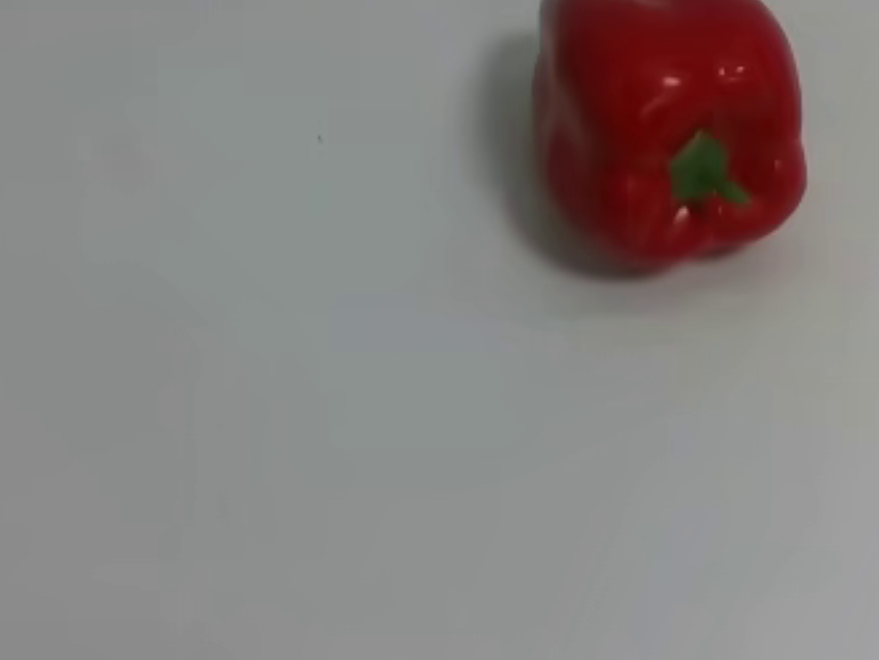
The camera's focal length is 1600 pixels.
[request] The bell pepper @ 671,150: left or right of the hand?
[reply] Right.
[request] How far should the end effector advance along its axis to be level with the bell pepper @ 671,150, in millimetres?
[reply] 294 millimetres.
